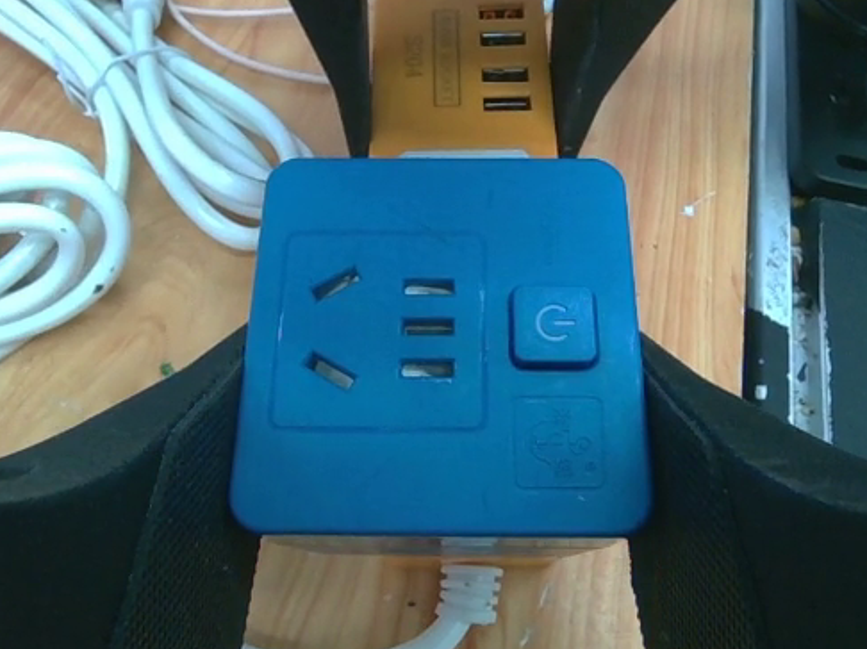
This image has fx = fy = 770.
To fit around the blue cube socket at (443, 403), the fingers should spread 5.8 centimeters.
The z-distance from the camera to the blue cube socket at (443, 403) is 10.9 centimeters.
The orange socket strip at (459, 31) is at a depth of 21.1 centimeters.
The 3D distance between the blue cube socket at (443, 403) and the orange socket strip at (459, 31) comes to 13.0 centimeters.
